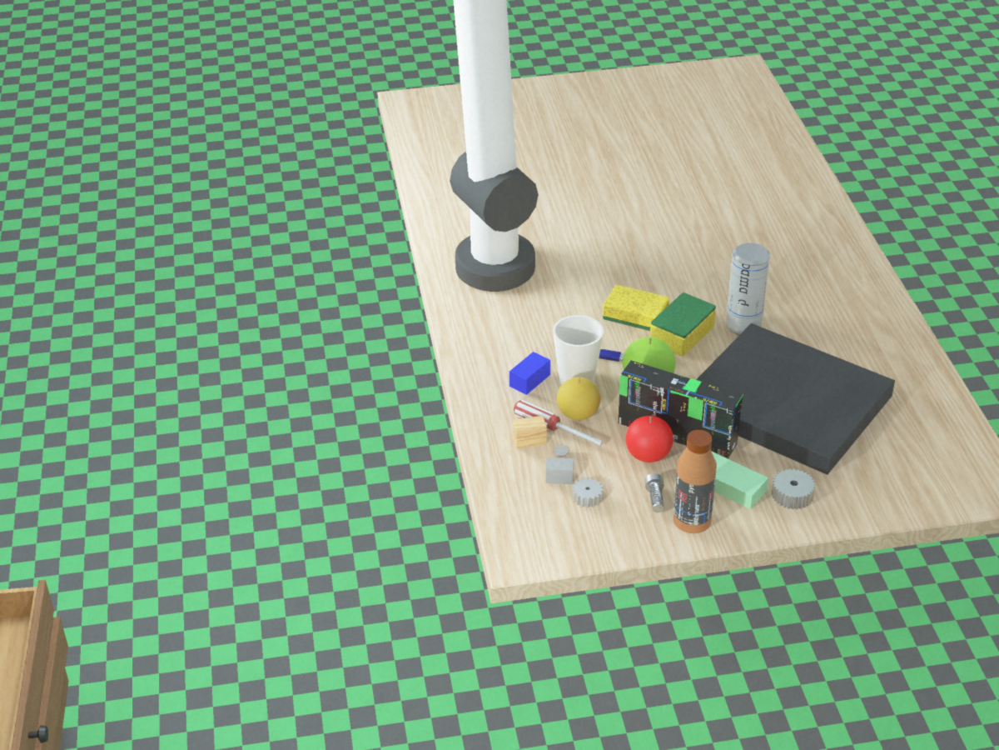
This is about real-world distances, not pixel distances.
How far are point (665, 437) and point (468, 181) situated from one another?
0.519m

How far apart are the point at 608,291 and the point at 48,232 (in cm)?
219.5

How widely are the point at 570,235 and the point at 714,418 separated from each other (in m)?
0.549

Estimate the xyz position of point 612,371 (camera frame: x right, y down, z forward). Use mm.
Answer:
(161, -5, 2278)

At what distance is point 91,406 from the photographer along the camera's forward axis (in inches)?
142.19

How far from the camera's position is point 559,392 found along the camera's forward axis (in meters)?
2.181

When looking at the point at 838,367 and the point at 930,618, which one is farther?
the point at 930,618

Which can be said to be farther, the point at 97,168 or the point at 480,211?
the point at 97,168

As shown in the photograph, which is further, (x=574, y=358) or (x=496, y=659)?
(x=496, y=659)

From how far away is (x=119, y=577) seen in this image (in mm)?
3204

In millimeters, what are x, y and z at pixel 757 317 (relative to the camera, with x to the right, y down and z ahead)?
(375, -84, 2315)

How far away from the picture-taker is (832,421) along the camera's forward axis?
2.142 metres

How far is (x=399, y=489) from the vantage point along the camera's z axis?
133.37 inches

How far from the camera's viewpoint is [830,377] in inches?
87.10

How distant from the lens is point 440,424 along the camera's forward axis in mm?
3547

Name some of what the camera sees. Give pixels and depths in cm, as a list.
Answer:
- gear (793,489): 205.4 cm
- sponge (633,307): 234.6 cm

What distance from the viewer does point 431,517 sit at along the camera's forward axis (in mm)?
3323

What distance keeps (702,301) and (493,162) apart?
1.200 feet
